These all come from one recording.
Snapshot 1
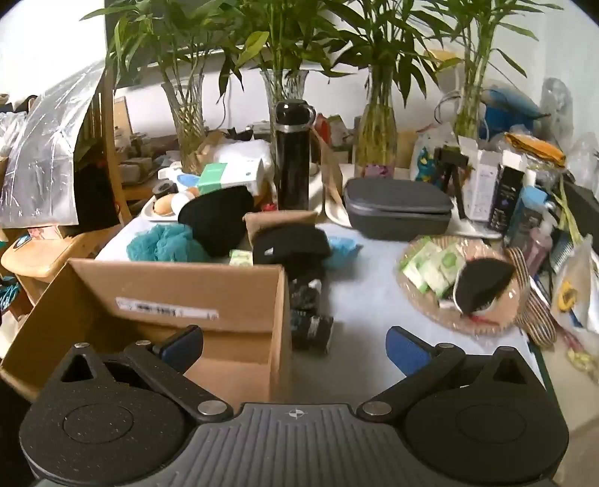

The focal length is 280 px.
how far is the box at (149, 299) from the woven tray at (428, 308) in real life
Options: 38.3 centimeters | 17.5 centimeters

38.3 centimeters

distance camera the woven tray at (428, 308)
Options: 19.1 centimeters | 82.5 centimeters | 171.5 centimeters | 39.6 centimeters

39.6 centimeters

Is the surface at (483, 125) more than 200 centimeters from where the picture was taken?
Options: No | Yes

No

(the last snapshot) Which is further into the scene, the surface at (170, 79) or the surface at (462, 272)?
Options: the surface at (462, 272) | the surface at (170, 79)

the surface at (170, 79)

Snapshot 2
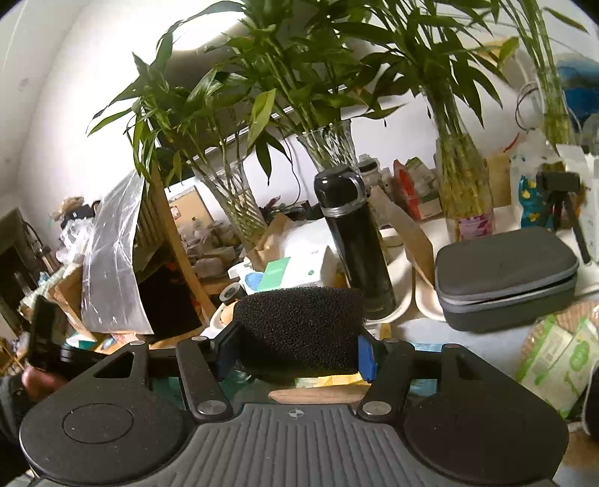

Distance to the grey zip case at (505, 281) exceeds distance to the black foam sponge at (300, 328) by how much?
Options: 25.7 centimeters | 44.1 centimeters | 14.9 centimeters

14.9 centimeters

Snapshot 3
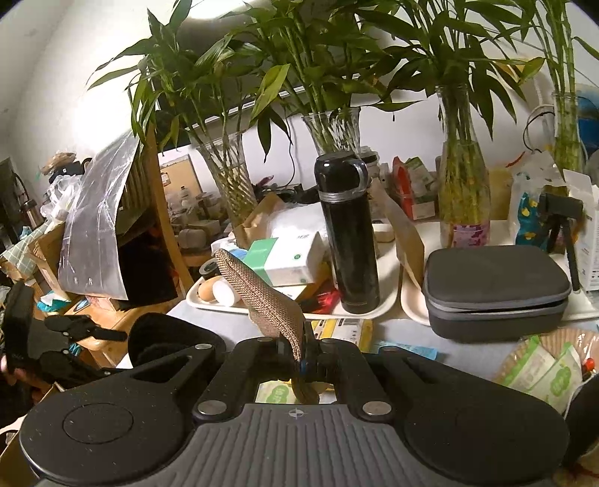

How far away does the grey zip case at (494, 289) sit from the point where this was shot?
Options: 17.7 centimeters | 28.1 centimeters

28.1 centimeters

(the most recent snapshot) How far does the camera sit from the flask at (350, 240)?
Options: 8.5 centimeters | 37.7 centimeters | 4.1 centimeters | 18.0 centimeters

37.7 centimeters

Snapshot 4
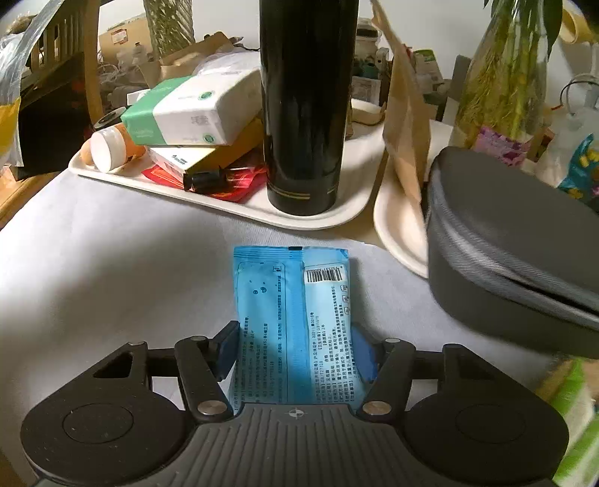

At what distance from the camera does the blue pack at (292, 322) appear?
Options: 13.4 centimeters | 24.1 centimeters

13.4 centimeters

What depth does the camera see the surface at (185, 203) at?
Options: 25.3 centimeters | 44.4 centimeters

25.3 centimeters

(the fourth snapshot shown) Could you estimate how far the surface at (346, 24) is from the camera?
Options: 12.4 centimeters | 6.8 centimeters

12.4 centimeters

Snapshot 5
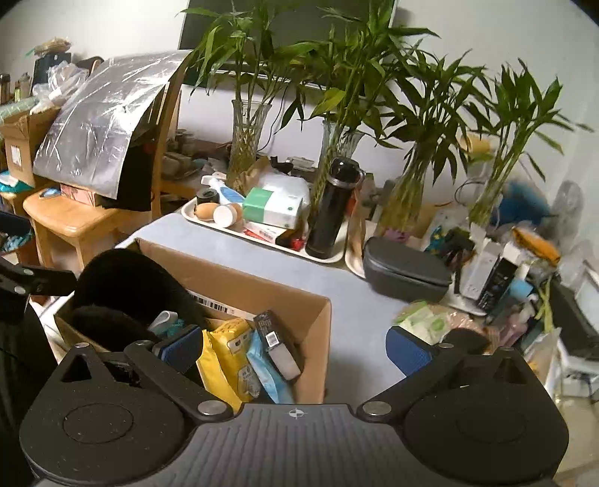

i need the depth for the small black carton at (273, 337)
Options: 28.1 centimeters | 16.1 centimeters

28.1 centimeters

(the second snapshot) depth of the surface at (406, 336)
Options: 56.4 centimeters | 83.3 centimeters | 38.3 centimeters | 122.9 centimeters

38.3 centimeters

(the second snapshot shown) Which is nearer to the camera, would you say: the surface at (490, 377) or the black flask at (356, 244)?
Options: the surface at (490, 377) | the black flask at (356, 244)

the surface at (490, 377)

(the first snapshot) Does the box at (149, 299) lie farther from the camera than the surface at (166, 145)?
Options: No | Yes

No

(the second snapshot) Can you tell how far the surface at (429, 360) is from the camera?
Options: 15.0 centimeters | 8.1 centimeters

8.1 centimeters

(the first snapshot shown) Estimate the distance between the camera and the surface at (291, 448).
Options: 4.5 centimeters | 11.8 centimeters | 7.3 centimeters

4.5 centimeters

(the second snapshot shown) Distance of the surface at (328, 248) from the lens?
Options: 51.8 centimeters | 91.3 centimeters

51.8 centimeters

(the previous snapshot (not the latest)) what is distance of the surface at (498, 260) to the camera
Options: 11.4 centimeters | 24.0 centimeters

11.4 centimeters

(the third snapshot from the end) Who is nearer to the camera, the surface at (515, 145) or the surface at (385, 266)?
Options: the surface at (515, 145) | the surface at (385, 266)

the surface at (385, 266)

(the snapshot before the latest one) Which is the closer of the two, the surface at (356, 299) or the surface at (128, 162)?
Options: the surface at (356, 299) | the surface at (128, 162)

the surface at (356, 299)

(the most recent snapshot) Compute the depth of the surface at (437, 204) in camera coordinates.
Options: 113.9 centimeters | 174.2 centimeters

113.9 centimeters

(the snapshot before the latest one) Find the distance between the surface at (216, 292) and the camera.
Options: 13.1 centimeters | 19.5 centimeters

19.5 centimeters

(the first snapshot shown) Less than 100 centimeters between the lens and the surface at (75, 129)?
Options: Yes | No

Yes

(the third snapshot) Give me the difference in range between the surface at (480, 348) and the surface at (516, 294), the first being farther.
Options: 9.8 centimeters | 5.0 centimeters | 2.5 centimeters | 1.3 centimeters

5.0 centimeters

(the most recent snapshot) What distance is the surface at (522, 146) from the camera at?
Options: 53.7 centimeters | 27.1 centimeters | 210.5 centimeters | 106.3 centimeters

53.7 centimeters

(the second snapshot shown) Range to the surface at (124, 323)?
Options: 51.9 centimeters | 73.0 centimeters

73.0 centimeters

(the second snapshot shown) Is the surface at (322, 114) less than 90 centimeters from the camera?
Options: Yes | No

Yes

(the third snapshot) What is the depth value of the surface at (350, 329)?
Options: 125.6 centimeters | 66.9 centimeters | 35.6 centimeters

35.6 centimeters

